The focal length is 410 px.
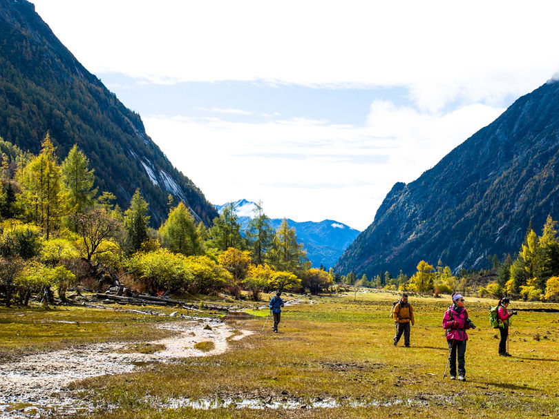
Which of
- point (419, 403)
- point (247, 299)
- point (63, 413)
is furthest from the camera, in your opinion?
point (247, 299)

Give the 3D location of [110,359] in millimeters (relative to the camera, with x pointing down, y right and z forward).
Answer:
(5641, -6307, 15514)

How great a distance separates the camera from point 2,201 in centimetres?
6442

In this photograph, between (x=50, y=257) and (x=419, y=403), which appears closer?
(x=419, y=403)

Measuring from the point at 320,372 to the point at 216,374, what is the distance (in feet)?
12.1

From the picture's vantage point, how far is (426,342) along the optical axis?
77.6ft

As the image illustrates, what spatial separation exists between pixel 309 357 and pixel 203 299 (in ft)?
134

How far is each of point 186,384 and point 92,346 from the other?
802 centimetres

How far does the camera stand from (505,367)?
1616 cm

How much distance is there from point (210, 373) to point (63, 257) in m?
35.9

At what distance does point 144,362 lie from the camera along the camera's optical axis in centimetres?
1539

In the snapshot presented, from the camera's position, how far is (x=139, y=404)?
33.4 feet

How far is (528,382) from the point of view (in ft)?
44.5

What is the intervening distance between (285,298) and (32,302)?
160ft

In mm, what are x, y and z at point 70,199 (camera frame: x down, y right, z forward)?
(-1581, -34656, 68902)

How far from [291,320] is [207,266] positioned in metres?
24.9

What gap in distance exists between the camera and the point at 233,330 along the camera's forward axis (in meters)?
27.3

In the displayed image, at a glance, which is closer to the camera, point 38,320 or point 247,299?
point 38,320

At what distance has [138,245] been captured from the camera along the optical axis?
219 ft

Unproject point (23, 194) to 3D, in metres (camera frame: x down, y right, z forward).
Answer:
(-2.38, -40.45, 65.67)

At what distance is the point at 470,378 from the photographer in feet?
46.4

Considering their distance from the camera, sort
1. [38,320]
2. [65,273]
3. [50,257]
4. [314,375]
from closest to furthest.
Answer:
[314,375], [38,320], [65,273], [50,257]

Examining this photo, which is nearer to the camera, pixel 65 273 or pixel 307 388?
pixel 307 388
